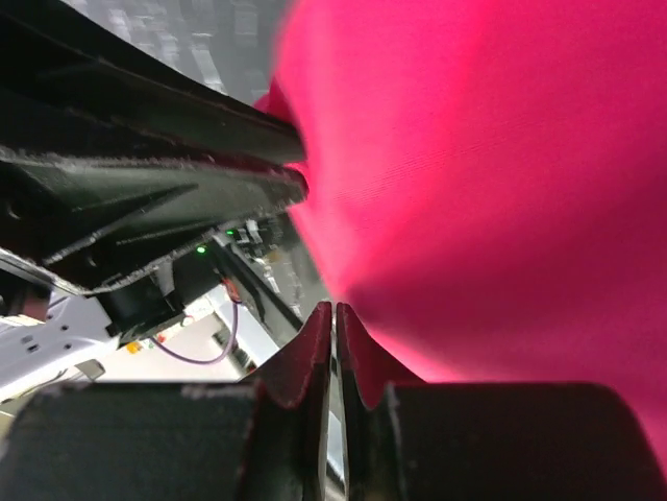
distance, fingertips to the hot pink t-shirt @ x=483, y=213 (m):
0.066
